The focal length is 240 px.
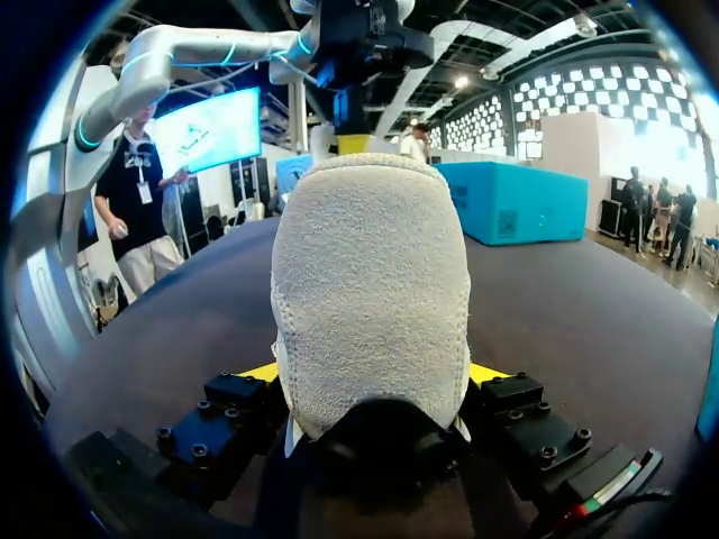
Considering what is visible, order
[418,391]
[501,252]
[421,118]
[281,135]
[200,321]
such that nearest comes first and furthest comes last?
[418,391] < [200,321] < [501,252] < [281,135] < [421,118]

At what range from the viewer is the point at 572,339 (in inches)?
5.61

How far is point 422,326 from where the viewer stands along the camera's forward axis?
0.065 metres

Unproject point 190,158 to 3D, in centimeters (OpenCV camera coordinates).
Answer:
(-149.0, -94.6, 129.5)

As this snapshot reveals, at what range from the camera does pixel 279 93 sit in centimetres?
406.3

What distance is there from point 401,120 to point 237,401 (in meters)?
8.112

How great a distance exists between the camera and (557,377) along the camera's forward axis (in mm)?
115

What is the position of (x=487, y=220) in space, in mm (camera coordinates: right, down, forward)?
(187, -93, 357)

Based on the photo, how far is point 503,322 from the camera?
182 millimetres

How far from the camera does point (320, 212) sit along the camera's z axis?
0.066 metres

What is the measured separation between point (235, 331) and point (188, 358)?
57mm

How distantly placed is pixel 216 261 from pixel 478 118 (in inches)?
295.24

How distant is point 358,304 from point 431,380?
1.27 inches

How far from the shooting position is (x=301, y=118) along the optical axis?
410.1cm

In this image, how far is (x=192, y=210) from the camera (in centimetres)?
212.9

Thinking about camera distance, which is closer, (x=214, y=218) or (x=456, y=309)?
(x=456, y=309)

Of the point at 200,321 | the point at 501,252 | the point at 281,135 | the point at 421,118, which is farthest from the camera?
the point at 421,118

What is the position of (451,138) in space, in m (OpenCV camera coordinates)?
(2.371, -4.296, 6.234)

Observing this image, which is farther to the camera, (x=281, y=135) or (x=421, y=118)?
(x=421, y=118)

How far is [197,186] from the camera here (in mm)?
2212

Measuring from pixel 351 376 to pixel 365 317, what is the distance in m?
0.018

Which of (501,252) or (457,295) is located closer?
(457,295)

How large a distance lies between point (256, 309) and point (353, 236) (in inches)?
8.24
